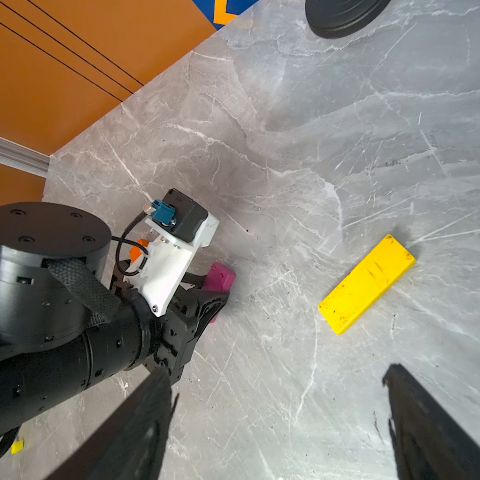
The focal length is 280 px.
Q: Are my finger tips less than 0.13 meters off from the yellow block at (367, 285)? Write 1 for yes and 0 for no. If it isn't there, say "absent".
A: 0
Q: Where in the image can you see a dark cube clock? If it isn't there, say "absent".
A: absent
